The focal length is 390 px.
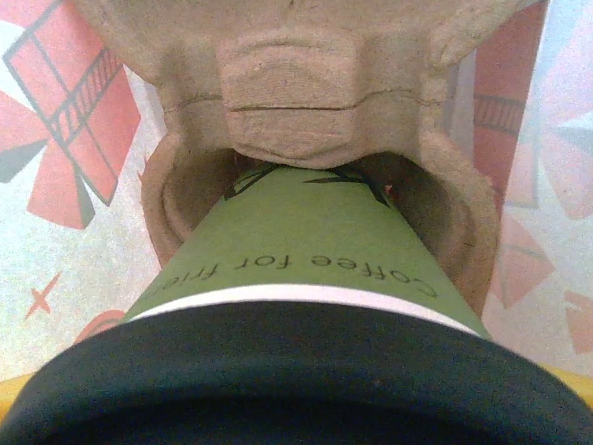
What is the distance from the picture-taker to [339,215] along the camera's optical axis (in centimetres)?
9.2

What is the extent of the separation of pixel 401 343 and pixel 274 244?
3.4 cm

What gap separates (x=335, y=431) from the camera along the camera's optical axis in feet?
0.155

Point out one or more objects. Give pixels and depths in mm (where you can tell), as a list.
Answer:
- pulp carrier (289, 83)
- takeout coffee (299, 254): 73 mm

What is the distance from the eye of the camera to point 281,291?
6.2cm

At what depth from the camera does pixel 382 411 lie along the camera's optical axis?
0.049 metres

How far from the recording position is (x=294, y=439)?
0.046 metres

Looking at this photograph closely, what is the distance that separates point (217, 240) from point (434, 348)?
5.0 centimetres

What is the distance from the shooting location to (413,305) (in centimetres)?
6.4

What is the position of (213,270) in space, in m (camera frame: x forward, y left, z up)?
(0.072, 0.015, -0.009)

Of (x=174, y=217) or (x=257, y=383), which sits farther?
(x=174, y=217)

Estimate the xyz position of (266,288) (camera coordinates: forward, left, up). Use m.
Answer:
(0.063, 0.005, -0.011)

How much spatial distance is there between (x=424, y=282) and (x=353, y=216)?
2.5cm

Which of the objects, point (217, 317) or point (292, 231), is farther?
point (292, 231)

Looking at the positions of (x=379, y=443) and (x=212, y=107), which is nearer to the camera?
(x=379, y=443)

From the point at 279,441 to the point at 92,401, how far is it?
25 mm

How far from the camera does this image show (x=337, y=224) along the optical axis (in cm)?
8.7

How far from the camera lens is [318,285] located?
0.063 metres
